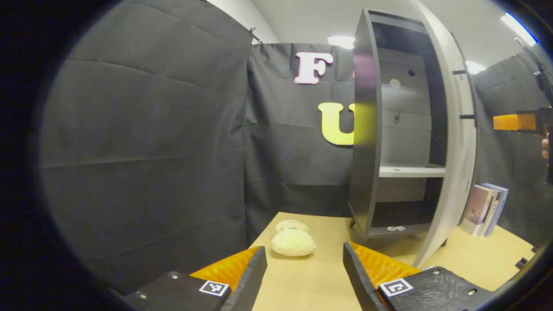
camera-to-pixel x=341, y=21 distance:
201.6 centimeters
distance between pixel x=293, y=138 and pixel x=341, y=21:
269.7 centimeters
Distance (pixel x=302, y=207, pixel x=407, y=96):
91.0 centimeters
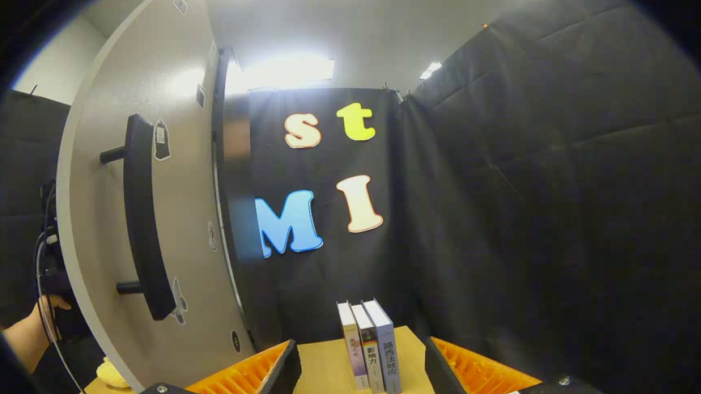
camera-to-pixel x=497, y=298 distance:
73.0 centimeters
distance between pixel x=315, y=105 and pixel x=497, y=298:
139.9 centimeters
Distance (pixel x=429, y=301, pixel x=282, y=163):
102.3 centimeters
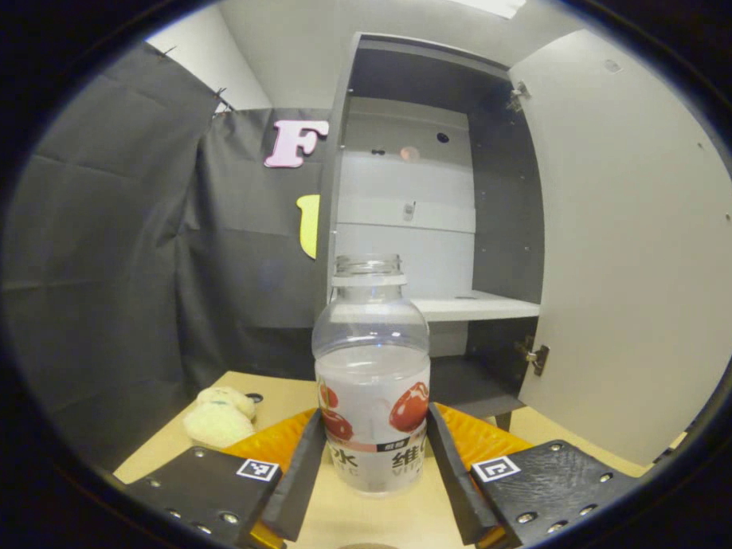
camera-to-cream plush toy seen at x=218, y=421 distance:
33.4 centimeters
distance between the open cabinet seen at x=420, y=194 and the cream plush toy seen at x=218, y=421:
73.1 centimeters
Distance (pixel x=215, y=379, pixel x=272, y=308):
45.4 centimeters
